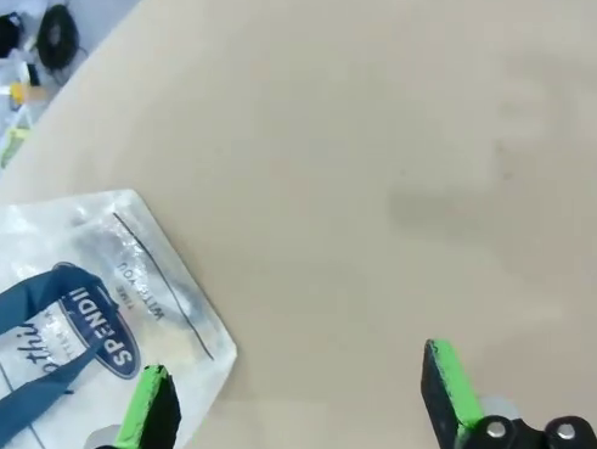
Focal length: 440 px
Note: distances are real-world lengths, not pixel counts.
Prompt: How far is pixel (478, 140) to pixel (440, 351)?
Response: 20.1 cm

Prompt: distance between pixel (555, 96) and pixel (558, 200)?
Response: 6.6 cm

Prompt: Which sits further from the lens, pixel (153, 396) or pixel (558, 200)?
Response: Pixel (558, 200)

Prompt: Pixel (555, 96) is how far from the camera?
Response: 24.1 cm

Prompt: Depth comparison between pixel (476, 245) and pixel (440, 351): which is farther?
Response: Pixel (476, 245)

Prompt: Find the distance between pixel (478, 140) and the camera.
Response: 27.3 cm

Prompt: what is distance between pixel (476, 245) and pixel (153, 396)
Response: 24.1 cm

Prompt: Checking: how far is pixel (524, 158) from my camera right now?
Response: 26.0 cm

